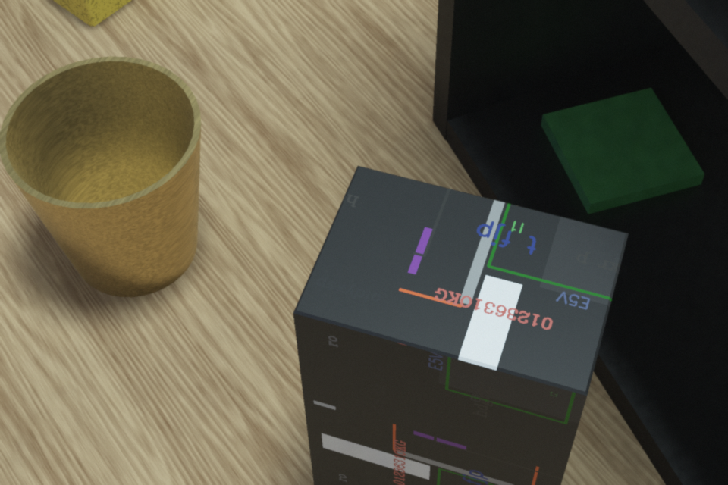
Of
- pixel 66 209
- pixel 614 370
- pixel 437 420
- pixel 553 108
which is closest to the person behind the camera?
pixel 437 420

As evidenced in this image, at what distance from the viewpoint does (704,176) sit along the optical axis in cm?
59.2

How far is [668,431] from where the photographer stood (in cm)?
51.0

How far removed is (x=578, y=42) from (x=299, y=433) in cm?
25.2

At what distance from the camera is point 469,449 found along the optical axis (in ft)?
1.295

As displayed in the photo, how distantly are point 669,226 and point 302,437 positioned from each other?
0.680ft

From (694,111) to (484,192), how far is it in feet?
0.401

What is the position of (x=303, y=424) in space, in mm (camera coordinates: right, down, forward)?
(-27, 83, 532)

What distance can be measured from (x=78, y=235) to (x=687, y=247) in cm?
28.8

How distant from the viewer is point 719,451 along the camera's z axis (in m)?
0.504

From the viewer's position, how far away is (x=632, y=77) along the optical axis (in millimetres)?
633

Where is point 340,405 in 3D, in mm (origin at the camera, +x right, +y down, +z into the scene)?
(-8, 56, 401)

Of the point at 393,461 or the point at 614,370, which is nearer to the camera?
the point at 393,461

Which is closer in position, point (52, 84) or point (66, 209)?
point (66, 209)

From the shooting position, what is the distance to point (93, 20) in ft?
2.228

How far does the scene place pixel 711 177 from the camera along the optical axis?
0.592 metres

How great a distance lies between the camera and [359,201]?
38.5 centimetres
